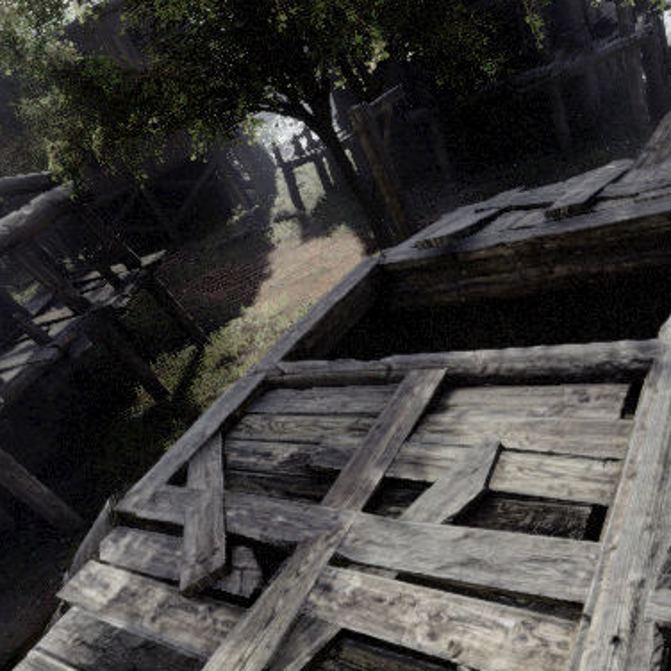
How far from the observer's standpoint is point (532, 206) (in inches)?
303

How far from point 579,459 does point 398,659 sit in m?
1.72

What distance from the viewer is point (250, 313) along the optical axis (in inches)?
731

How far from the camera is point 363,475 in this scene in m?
4.33

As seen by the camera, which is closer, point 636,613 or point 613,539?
point 636,613

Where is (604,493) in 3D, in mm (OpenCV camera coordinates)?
(1657, 967, 3219)

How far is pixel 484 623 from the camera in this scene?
2.83 m

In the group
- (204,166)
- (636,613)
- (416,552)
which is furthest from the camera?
(204,166)

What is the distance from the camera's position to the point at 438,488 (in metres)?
3.85

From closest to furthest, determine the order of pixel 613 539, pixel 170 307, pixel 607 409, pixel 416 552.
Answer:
1. pixel 613 539
2. pixel 416 552
3. pixel 607 409
4. pixel 170 307

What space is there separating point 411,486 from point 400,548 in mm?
685

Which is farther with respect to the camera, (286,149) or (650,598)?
(286,149)

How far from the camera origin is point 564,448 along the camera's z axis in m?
3.68

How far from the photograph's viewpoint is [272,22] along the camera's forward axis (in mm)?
12797

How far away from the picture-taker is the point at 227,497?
4966 millimetres

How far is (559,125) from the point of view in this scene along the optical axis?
19.1m

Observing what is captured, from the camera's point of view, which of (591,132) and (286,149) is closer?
(591,132)

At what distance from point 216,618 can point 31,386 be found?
10.4 meters

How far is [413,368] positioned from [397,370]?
19 centimetres

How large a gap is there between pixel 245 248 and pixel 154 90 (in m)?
9.43

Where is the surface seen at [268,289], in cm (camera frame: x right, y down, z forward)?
(-204, -136, 1969)

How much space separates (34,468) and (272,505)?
38.9ft

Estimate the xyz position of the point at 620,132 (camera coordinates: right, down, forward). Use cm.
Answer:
(950, -666, 1886)
